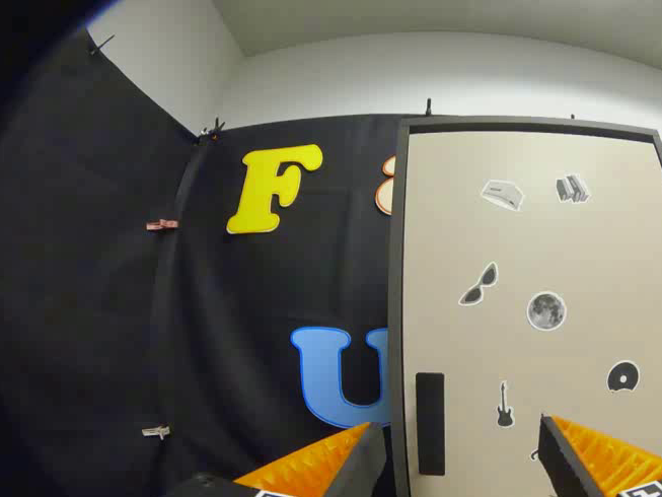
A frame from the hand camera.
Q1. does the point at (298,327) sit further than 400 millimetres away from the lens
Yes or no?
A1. yes

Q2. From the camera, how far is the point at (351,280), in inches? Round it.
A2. approximately 32 inches

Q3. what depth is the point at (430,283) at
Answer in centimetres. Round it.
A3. approximately 34 centimetres

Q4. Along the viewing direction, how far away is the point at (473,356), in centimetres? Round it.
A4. approximately 30 centimetres

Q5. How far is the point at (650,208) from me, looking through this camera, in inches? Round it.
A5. approximately 10 inches

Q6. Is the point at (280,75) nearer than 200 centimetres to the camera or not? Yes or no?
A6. yes

